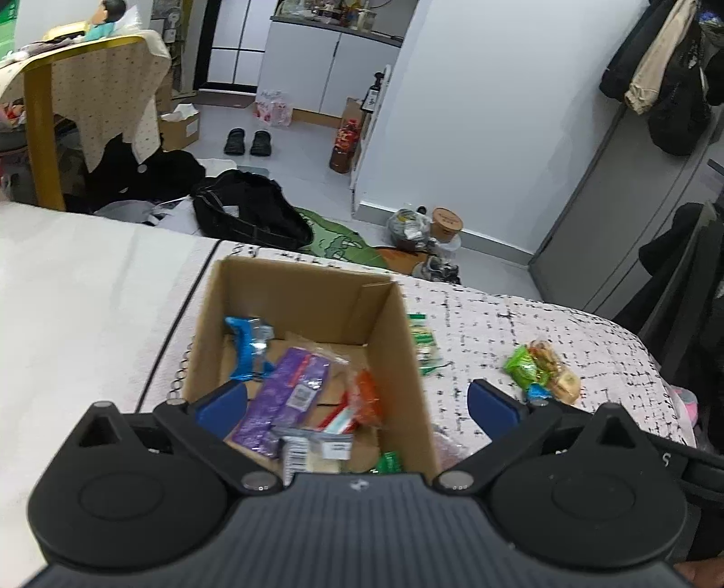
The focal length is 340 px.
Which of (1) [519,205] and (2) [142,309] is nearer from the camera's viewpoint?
(2) [142,309]

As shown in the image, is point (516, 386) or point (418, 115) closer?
point (516, 386)

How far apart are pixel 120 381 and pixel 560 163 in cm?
160.1

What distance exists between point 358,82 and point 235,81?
120.7 cm

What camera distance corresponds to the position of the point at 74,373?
23.1 cm

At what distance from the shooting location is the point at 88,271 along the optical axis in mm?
310

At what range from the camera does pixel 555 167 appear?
1200 mm

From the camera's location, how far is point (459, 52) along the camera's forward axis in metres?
0.92

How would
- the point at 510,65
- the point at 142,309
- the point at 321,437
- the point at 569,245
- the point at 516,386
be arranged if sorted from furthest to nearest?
the point at 569,245
the point at 510,65
the point at 516,386
the point at 142,309
the point at 321,437

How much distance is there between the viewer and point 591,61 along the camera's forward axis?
32.01 inches

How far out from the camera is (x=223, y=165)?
1431 millimetres

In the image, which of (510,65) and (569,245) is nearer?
(510,65)

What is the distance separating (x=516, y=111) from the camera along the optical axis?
1.06 metres

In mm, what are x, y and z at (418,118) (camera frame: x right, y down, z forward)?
(235, -700, 1141)

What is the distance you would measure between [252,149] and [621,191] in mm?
1761

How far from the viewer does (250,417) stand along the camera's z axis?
0.23 meters

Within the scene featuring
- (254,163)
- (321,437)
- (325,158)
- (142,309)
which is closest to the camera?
(321,437)

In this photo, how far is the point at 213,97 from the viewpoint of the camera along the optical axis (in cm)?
225.0

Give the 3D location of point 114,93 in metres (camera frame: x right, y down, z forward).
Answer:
(-0.674, -0.574, 0.609)

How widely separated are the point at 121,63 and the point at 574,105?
1582mm

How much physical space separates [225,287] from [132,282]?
0.498 ft

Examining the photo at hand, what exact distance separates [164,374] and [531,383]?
1.282 feet

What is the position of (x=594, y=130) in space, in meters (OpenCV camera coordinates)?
(1.022, -0.734, 1.036)
